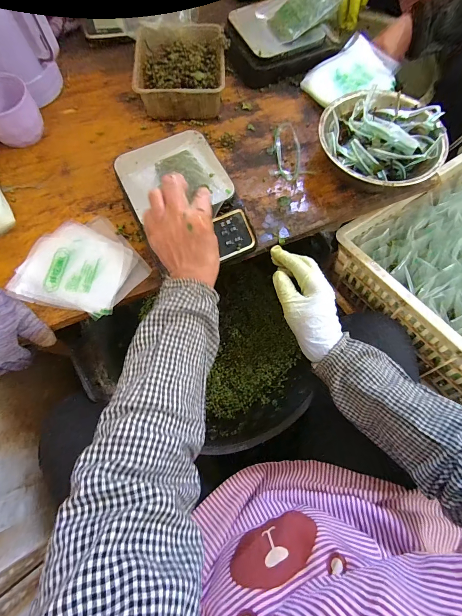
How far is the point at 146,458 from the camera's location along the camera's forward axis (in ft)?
0.754

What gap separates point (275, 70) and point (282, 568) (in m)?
0.754

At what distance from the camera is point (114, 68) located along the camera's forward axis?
60.2 centimetres

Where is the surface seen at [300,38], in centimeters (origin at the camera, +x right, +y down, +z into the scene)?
(12.5, -48.5, 53.8)

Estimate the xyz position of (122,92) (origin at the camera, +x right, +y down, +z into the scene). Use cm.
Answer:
(-20.9, -41.3, 57.3)

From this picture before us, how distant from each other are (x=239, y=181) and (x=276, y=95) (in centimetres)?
21.4

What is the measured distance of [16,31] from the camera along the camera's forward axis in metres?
0.478

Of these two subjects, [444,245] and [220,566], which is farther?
[444,245]

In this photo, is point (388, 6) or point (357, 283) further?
point (388, 6)

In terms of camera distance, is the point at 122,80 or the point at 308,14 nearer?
the point at 308,14

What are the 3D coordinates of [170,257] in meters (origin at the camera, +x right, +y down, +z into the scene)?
(-0.066, -0.055, 0.326)

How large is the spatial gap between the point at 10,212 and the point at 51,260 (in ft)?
0.374

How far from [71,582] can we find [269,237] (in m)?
0.422

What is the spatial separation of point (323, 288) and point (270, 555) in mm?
301

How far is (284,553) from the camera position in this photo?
0.316 m

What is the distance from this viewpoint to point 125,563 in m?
0.177

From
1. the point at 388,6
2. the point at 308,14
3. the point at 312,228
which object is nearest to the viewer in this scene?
the point at 312,228

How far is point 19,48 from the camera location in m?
0.492

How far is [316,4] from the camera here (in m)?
0.522

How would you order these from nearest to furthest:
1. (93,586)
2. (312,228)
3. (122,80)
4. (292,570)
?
(93,586) < (292,570) < (312,228) < (122,80)

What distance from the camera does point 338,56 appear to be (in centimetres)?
55.8

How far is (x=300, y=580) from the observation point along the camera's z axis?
29.5 centimetres

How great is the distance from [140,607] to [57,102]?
0.741 m
